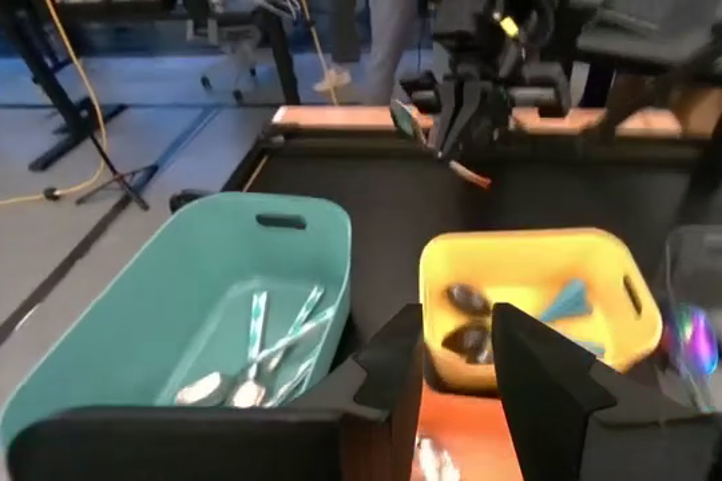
Question: I want a half-size crop that includes the teal tint at (158, 334). Which half do I discard, left or right?
Answer: right

Question: Turn this picture through a full turn: is the teal tint at (158, 334) then on the right or left of it?
Answer: left

